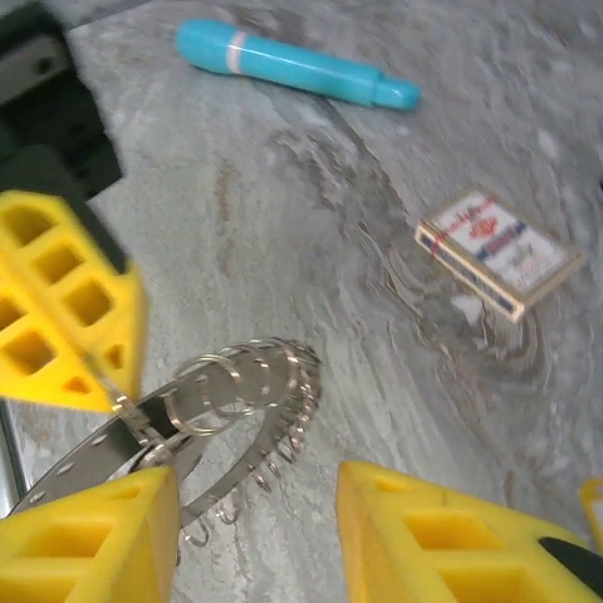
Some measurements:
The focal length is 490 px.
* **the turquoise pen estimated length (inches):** 9
